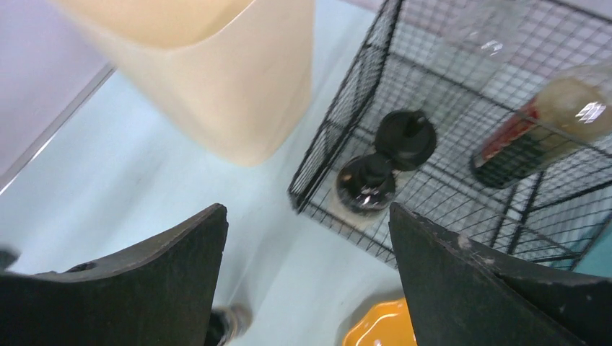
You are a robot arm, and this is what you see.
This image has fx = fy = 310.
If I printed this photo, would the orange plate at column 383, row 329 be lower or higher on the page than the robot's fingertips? Lower
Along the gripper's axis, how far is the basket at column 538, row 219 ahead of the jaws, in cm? 11.8 centimeters
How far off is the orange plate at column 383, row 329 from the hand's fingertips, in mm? 294 millimeters
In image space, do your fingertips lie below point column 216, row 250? No
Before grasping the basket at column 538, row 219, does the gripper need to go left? No
